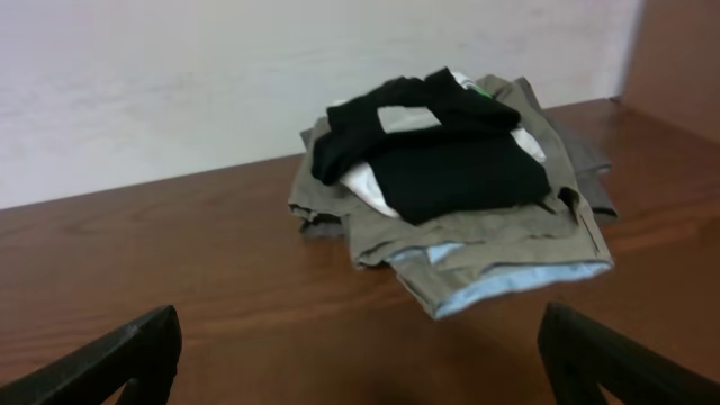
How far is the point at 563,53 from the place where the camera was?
59.1 cm

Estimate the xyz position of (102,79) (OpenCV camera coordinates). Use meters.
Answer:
(-0.357, -0.171, 0.509)

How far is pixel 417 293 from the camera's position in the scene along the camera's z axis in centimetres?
31.3

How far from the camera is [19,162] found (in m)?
0.553

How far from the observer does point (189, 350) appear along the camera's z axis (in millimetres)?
310

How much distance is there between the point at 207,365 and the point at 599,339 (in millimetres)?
300

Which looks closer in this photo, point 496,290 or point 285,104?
point 496,290

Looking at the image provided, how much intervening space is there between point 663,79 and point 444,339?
0.553 metres

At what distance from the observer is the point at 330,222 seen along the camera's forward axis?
415 millimetres

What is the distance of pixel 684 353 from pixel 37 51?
75.7cm

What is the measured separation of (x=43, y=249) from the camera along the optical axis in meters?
0.471

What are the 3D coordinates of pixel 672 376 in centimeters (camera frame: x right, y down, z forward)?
(5.3, 2.9, 6.0)

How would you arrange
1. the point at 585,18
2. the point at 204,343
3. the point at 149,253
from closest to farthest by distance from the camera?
the point at 204,343 → the point at 149,253 → the point at 585,18

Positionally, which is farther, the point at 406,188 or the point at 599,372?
the point at 406,188

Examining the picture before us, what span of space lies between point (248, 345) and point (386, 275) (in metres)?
0.140

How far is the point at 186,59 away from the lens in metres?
0.512

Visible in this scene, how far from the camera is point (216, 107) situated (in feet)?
1.817

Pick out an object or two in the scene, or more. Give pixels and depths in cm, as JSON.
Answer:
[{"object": "pale wall", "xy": [226, 79], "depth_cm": 53.4}, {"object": "clothes", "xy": [439, 147], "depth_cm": 34.1}]
